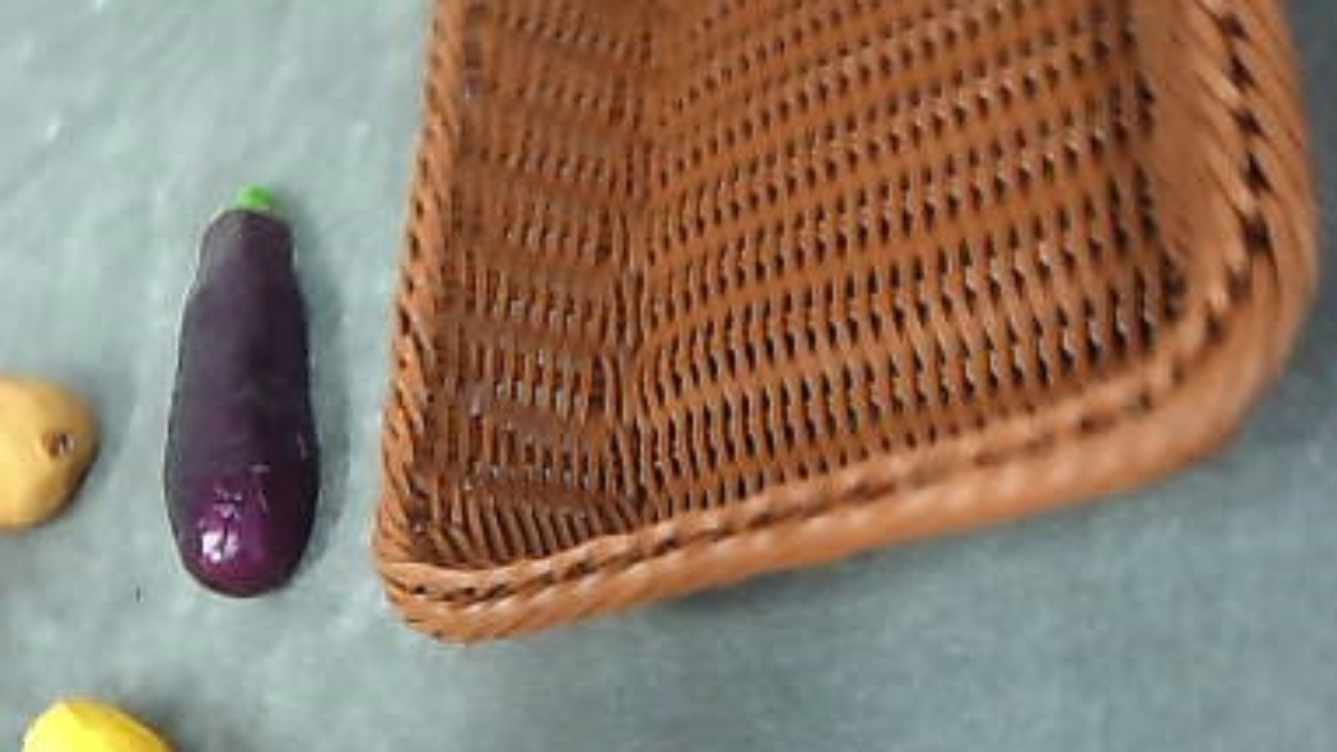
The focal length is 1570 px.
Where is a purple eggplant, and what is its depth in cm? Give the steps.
Pixel: (239, 431)
Edge pixels: (176, 391), (309, 391)
Apparent size = 309 - 176 = 133 px
Actual size ~ 4.0 cm
Depth = focal length * actual size / apparent size = 1570 * 4.0 / 133 = 47.2 cm
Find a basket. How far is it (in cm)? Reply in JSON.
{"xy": [862, 211], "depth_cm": 35.1}
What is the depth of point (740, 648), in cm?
34.4
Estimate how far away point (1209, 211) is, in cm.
23.6
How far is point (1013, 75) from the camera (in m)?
0.34
